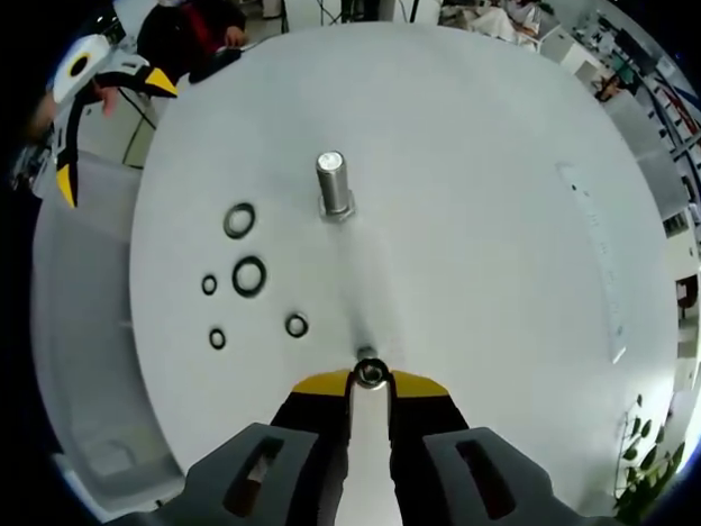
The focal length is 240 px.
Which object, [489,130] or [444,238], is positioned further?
[489,130]

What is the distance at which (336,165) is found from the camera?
136 mm

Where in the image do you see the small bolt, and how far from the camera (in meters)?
[370,372], 0.122 meters

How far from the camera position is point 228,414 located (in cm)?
16.1

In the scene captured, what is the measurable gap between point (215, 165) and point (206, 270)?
0.119m

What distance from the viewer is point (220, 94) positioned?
0.256 meters

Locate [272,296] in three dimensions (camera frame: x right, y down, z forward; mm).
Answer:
(-63, 26, 185)

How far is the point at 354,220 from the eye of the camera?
19.7 centimetres

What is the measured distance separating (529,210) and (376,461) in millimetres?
285

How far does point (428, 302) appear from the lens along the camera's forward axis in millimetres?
180

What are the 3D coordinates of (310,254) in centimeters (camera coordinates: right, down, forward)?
(-3.2, -0.7, 19.2)

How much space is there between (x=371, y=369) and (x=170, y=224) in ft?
0.815

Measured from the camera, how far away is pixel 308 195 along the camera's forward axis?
20.5cm

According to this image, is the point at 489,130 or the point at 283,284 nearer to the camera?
the point at 283,284

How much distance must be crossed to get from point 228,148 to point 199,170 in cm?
4.2

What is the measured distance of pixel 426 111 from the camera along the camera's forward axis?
22.8 centimetres

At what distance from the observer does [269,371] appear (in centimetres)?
17.1
